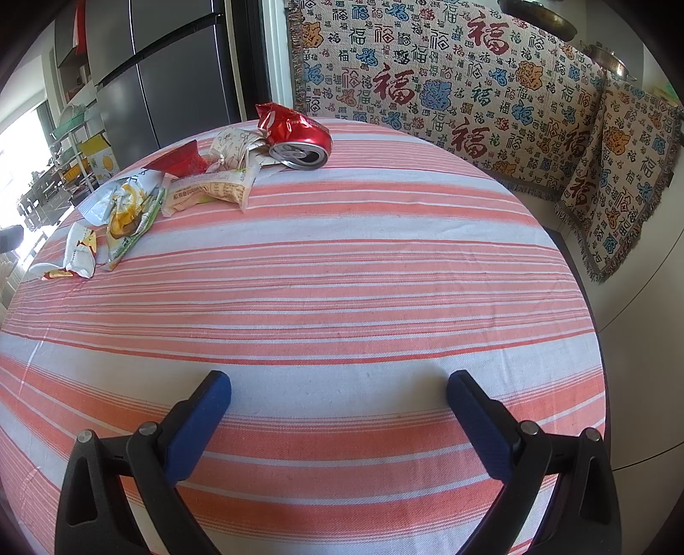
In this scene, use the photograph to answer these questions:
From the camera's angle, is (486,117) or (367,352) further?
(486,117)

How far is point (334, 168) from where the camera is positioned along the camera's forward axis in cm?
23.7

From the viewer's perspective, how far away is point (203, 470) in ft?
0.29

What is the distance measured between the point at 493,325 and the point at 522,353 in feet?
0.08

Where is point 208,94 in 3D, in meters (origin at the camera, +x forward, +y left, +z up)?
(0.610, 0.431, 0.668)

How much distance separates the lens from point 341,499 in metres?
0.08

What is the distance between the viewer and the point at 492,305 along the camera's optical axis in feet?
0.46

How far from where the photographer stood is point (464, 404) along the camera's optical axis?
0.09 meters

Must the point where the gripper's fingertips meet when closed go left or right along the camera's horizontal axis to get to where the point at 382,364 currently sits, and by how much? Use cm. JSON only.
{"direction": "right", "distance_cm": 2.0}

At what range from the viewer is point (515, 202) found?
0.21 metres

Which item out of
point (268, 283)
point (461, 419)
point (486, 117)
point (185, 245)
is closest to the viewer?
point (461, 419)

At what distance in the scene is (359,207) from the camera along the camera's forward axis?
0.642ft

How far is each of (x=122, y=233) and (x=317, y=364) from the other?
184mm

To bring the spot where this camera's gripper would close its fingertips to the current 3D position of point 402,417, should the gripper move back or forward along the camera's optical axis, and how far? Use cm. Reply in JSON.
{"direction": "back", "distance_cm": 2.4}

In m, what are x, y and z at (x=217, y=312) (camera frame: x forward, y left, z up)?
(0.140, 0.068, -0.011)

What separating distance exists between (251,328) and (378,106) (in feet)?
2.53

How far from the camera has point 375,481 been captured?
0.09 m

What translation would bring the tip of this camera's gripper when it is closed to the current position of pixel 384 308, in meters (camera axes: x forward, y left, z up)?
(0.011, -0.024, 0.029)

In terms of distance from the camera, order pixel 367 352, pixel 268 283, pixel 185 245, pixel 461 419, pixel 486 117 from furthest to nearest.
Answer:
pixel 486 117 → pixel 185 245 → pixel 268 283 → pixel 367 352 → pixel 461 419

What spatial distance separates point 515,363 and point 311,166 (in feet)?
0.76

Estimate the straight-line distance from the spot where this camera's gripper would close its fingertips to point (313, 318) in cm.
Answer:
2.8

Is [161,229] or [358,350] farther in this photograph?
[161,229]

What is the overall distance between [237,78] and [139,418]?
891 millimetres

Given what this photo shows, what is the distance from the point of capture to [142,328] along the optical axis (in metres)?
0.13

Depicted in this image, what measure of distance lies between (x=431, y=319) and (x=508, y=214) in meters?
0.15

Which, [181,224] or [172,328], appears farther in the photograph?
[181,224]

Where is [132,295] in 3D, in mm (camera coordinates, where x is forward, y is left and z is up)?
(148, 148, -1)
